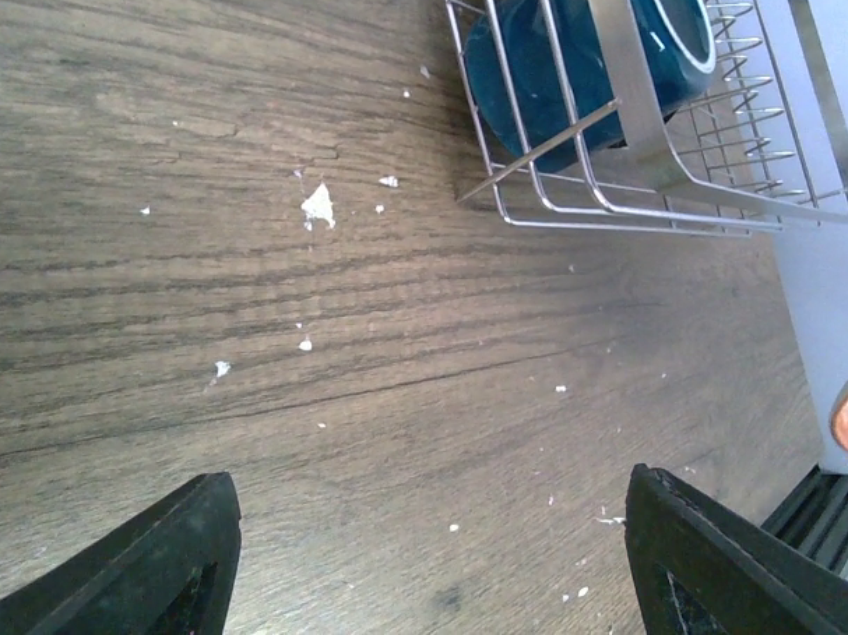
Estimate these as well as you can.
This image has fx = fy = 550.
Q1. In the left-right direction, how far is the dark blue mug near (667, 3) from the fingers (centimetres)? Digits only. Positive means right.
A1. 9.9

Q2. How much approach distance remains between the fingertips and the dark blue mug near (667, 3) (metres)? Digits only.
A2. 0.188

